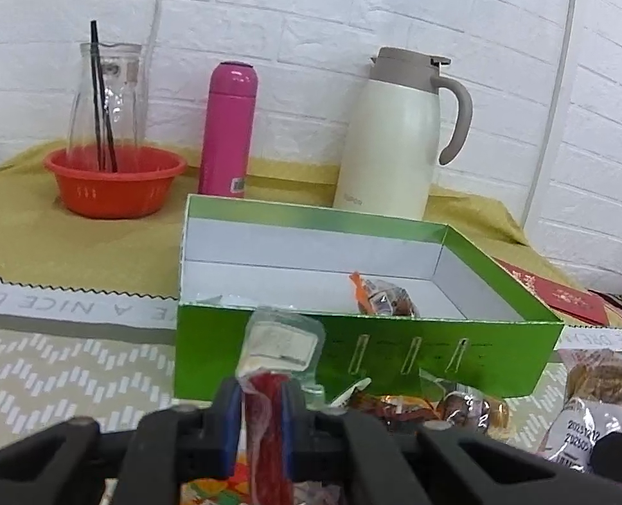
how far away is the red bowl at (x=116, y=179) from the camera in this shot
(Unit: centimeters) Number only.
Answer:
48.2
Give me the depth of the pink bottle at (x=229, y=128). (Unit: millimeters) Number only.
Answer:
585
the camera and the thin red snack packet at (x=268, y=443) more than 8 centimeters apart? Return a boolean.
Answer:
true
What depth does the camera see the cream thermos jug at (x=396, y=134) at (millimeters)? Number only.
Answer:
598
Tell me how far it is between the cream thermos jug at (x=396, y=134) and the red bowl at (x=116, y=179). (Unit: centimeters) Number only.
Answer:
34.6
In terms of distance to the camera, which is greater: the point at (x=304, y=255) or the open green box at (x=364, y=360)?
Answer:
point at (x=304, y=255)
